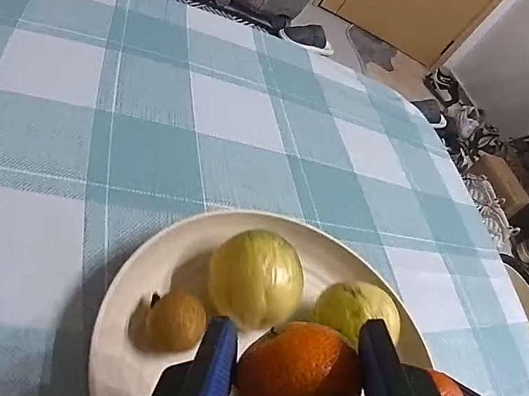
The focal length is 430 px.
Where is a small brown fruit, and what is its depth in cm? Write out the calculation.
Position in the image: (177, 318)
Edges: (176, 290), (176, 352)
Apparent span = 352 - 290 = 62 px
Actual span: about 2.8 cm
Distance = focal length * actual span / apparent span = 430 * 2.8 / 62 = 19.4 cm
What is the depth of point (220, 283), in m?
0.20
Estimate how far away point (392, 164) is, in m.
0.43
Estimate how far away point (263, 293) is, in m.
0.20
